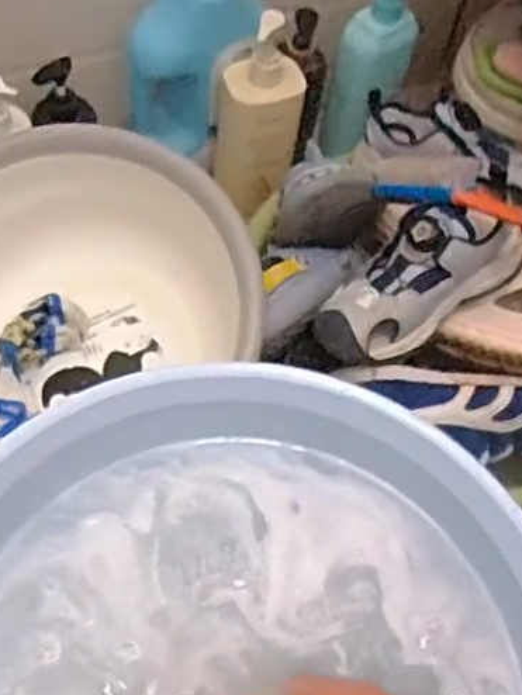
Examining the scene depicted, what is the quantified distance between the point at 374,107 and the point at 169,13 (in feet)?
0.727

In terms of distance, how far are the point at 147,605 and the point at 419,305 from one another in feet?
1.067

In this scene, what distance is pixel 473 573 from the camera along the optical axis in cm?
48.9

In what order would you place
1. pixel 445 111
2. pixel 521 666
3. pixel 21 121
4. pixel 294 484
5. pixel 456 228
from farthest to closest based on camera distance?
pixel 21 121
pixel 445 111
pixel 456 228
pixel 294 484
pixel 521 666

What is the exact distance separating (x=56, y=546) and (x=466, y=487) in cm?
25.8

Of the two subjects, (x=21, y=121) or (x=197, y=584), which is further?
(x=21, y=121)

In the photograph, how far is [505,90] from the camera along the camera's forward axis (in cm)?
90.3

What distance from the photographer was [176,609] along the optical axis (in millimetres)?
461

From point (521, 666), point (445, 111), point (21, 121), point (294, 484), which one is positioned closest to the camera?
point (521, 666)

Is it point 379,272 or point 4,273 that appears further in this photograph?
point 4,273

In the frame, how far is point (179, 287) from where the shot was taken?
79.4 cm

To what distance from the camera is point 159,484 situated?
51.6 cm

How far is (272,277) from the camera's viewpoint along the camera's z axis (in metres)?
0.689

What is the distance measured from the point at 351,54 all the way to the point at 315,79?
4.8cm

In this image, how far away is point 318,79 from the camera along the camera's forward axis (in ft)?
3.061

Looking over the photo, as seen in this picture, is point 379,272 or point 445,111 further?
point 445,111

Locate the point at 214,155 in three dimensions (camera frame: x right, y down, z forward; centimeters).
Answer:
(-5.4, -21.5, 93.3)

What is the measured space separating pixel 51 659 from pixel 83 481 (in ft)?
0.383

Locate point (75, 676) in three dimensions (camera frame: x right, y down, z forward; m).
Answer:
(-0.108, 0.191, 0.435)

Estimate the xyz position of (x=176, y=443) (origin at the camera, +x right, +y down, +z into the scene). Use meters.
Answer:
(-0.057, 0.066, 0.528)

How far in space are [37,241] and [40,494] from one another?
0.339 m

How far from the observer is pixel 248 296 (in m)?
0.660

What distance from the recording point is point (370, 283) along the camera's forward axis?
653 mm
